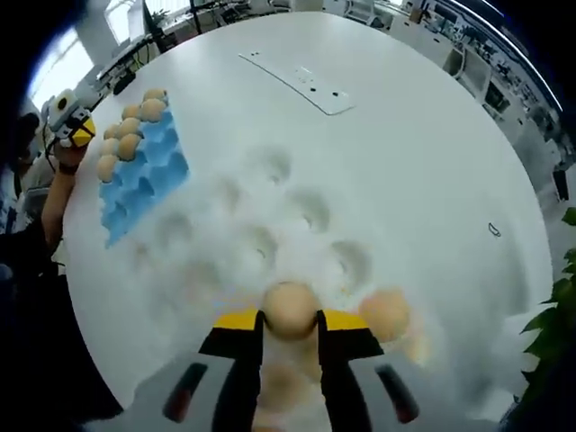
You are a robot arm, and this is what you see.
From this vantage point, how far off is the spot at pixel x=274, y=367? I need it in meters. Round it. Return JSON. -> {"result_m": 0.11}
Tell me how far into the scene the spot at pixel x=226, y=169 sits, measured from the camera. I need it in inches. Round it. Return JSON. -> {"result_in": 7}
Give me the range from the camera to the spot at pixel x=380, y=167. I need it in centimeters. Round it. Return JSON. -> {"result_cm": 19}
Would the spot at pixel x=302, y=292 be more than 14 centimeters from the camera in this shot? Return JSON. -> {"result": false}
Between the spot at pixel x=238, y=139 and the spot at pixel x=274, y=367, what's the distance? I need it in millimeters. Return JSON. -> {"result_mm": 235}
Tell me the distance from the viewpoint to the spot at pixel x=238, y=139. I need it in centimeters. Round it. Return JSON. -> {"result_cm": 21}
